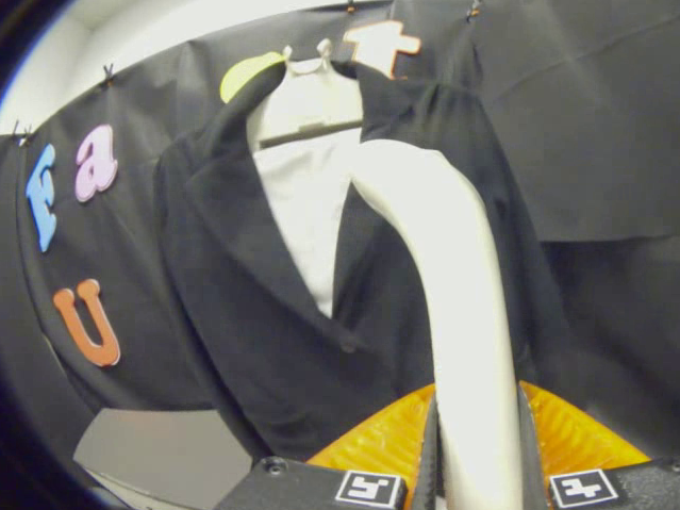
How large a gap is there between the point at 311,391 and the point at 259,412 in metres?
0.076

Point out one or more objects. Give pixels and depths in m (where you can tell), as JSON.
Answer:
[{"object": "white shirt", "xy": [310, 212], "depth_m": 0.316}, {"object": "garment steamer", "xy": [460, 317], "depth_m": 0.111}, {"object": "dark jacket", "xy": [263, 307], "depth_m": 0.307}, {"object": "white hanger", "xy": [305, 99]}, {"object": "pale counter", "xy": [156, 455]}]

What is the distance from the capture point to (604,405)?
1.850 feet

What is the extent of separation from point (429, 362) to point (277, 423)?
18.2 cm

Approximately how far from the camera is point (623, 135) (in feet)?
1.095

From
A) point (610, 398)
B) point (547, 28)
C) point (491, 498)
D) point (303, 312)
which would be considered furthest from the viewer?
point (610, 398)

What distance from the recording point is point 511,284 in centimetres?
30.3

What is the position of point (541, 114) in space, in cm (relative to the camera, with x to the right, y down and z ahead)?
(34.4, -30.6, 50.1)

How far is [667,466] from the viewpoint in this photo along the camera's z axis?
3.7 cm

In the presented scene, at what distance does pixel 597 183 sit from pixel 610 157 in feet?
0.189

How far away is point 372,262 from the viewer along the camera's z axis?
0.986ft

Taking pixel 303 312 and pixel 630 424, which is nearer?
pixel 303 312

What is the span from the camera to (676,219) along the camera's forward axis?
28.0cm

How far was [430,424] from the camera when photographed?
0.101 metres

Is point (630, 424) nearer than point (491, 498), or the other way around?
point (491, 498)

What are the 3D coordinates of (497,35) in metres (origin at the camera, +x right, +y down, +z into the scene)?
(0.295, -0.593, 0.580)

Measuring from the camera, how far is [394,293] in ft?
0.996

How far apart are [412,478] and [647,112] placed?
51.8 cm
